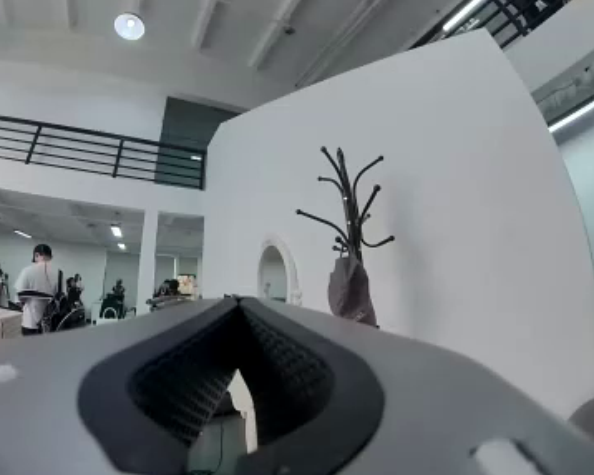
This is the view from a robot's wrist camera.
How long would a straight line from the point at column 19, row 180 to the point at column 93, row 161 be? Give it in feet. ~4.4 ft
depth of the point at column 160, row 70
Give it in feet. ~13.2 ft
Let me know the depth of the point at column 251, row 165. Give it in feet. ~8.3 ft
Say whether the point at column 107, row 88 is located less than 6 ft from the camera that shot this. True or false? false
